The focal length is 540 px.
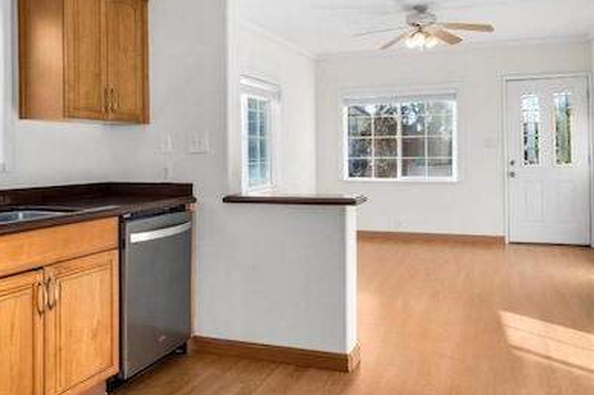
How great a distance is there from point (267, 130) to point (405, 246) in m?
2.14

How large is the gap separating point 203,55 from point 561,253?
15.2 feet

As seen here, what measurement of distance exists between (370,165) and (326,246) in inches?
175

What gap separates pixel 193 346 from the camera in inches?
127

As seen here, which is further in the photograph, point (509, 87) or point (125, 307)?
point (509, 87)

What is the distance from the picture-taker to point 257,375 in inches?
113

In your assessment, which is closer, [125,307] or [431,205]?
[125,307]

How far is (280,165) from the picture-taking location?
6357mm

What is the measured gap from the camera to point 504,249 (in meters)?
6.25

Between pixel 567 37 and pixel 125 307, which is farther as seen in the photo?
pixel 567 37

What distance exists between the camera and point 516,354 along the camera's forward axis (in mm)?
3103

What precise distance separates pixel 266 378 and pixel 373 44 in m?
4.69

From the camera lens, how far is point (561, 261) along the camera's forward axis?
5.56m

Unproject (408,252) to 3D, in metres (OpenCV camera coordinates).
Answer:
(1.25, 0.61, 6.12)

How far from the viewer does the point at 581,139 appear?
6207mm

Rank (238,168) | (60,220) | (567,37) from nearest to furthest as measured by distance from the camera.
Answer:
1. (60,220)
2. (238,168)
3. (567,37)

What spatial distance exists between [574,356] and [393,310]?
124 centimetres

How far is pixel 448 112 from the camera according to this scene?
22.3 feet

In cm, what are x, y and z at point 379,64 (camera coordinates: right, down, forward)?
(107, -173, 695)

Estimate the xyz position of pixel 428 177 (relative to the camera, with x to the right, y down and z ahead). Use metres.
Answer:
(1.69, -0.26, 6.94)

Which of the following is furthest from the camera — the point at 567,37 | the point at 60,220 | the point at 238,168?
the point at 567,37

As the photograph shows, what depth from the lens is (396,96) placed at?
6.95 meters

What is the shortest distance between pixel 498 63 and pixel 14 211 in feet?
18.5
